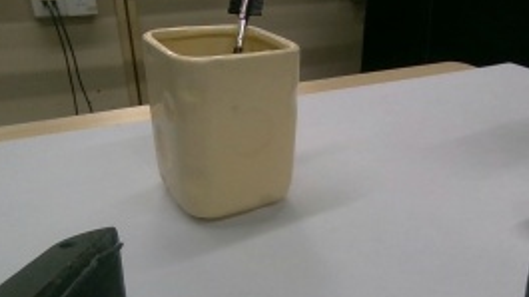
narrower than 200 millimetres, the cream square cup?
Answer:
yes
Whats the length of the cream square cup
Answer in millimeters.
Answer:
134
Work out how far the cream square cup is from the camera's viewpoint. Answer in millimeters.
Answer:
240
